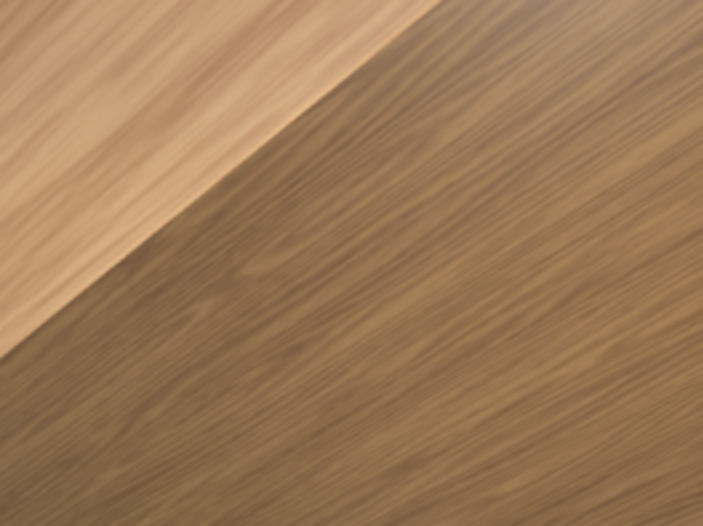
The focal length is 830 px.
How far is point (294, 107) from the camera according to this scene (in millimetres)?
263

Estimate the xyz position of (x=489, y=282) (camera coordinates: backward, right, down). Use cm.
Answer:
(-110.8, 18.1, 2.6)

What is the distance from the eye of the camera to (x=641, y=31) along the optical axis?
37.11 inches

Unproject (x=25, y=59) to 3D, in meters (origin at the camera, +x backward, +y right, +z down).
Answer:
(-0.252, -0.098, -0.061)

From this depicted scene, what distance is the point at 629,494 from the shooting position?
1.330 meters

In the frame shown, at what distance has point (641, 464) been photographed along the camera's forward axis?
1295 mm

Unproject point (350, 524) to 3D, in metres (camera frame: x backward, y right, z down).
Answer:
(-1.351, -0.002, 0.434)

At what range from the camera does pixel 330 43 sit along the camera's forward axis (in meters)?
0.253

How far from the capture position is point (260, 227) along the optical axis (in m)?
1.054

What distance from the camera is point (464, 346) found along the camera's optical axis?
1162 mm

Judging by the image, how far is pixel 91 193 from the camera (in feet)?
0.905

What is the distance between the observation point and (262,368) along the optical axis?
1172mm
